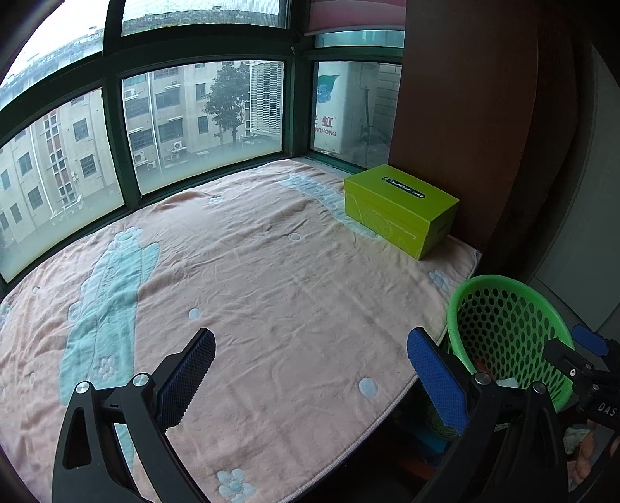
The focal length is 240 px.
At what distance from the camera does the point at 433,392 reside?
0.077 metres

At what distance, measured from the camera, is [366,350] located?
0.275m

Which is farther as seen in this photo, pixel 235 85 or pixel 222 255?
pixel 235 85

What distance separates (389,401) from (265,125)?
88.6 centimetres

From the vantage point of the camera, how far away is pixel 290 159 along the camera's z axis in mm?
863

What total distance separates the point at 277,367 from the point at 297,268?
0.565 ft

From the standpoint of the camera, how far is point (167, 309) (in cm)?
31.1

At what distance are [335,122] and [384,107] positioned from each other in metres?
0.319

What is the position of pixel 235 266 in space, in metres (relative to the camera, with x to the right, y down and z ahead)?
(-0.124, 0.006, 0.387)

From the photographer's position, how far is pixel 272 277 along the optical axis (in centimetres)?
37.1

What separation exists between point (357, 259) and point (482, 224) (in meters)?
0.297

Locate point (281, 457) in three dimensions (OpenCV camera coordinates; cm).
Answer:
(-2.8, 19.3, 17.7)

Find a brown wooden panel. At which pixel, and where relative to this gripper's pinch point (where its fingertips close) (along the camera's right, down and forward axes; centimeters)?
(465,96), offset (30.5, -36.0, 17.2)

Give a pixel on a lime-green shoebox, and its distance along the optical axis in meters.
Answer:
(398, 208), 0.390 meters

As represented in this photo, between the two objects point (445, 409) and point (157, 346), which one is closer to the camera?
point (445, 409)

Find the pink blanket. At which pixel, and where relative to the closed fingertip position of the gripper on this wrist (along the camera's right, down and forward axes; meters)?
(252,271), offset (-0.092, -0.022, 0.248)

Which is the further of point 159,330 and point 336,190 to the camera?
point 336,190

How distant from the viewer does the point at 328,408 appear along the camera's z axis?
221 millimetres

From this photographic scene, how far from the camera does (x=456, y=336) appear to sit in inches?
9.56

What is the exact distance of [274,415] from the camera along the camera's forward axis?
21.3 cm
